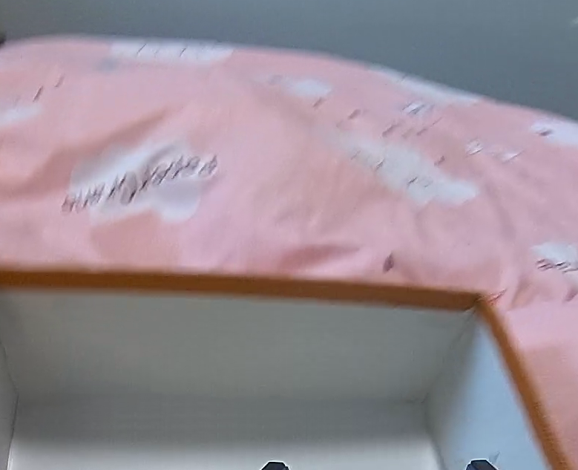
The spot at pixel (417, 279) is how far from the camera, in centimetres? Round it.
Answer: 51
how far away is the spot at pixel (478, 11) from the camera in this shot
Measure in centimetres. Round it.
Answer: 199
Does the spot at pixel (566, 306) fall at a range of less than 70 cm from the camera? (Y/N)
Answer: Y
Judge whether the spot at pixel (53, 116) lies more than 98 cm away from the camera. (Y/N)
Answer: N
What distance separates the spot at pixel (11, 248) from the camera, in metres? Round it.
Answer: 0.43
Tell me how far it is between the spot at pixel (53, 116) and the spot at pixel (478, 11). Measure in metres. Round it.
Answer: 1.85
